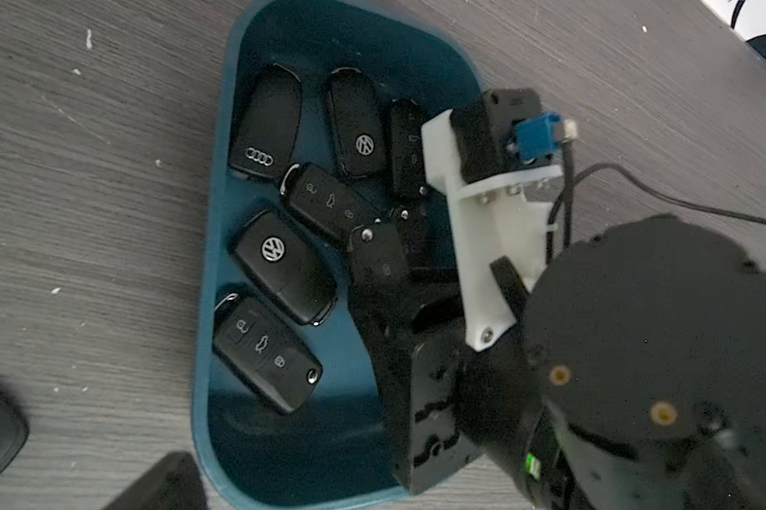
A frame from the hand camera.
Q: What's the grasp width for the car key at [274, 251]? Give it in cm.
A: 3.5cm
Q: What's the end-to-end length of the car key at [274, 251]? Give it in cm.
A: 6.6cm
